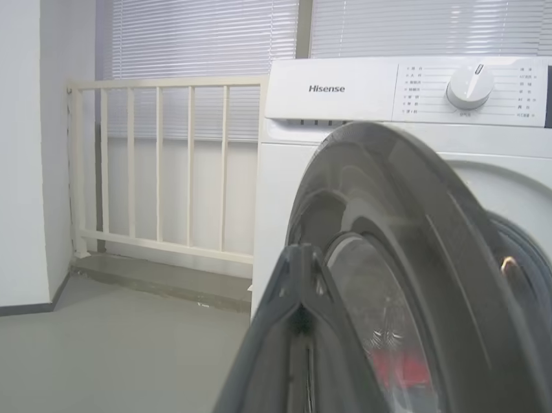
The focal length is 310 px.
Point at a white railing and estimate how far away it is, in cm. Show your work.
Position in the image: (189, 82)
Edge pixels: (167, 78), (170, 252)
Size in pixels = √((170 − 167)² + (252 − 78)²) = 174 px
Real size ≈ 74.1 cm
Distance = focal length × real size / size in pixels = 310 × 74.1 / 174 = 132.0 cm
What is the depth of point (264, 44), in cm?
127.8
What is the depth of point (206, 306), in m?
1.356
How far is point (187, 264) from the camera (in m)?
1.478
